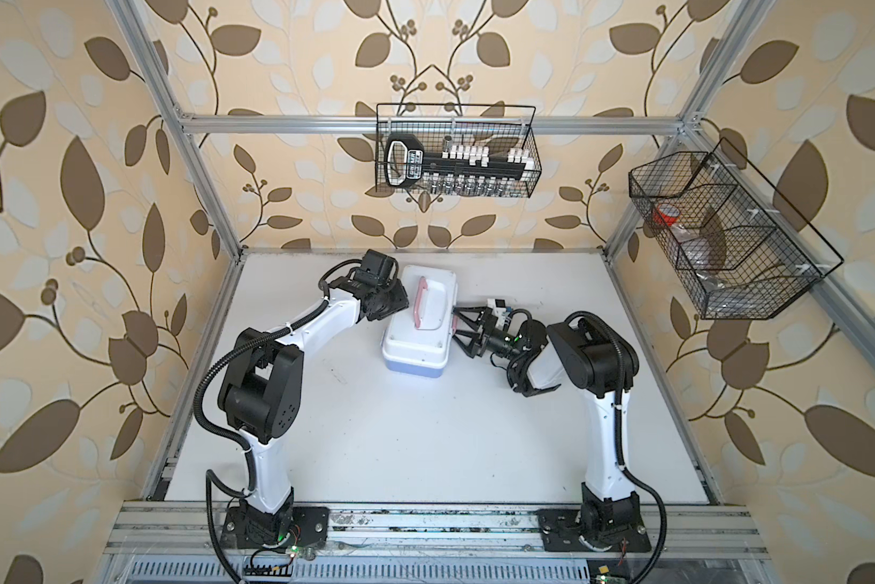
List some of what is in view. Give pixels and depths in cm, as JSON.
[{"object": "black socket set holder", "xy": [454, 169], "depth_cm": 85.1}, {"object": "aluminium base rail", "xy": [137, 530], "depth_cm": 76.5}, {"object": "aluminium frame bar", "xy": [365, 126], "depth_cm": 91.4}]
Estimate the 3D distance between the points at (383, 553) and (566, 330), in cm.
52.8
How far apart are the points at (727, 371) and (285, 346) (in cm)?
92.7
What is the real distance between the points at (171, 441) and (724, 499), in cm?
122.2
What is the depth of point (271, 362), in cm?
54.9
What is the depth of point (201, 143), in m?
0.995
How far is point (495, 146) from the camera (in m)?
0.968
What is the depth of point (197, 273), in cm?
106.3
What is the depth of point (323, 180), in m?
1.069
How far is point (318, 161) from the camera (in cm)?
102.3
